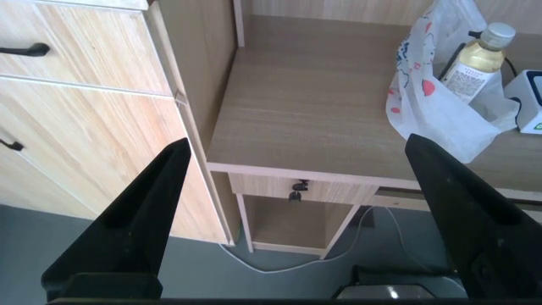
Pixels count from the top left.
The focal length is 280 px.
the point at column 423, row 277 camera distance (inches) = 40.1
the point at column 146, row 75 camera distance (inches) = 14.9
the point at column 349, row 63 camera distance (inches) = 24.3
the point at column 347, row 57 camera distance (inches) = 24.9
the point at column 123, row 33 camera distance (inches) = 12.9
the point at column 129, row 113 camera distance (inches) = 17.9
